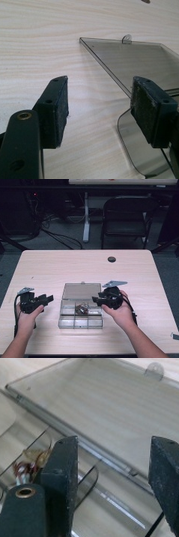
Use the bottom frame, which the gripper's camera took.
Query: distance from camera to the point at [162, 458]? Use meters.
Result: 0.089 metres.
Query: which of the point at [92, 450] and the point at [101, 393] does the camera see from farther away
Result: The point at [101, 393].
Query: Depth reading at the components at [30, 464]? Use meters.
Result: 0.172 metres.
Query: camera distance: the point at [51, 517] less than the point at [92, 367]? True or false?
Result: True.
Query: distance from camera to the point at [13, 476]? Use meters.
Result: 0.216 metres.
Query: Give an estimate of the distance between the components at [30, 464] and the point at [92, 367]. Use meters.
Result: 0.157 metres.
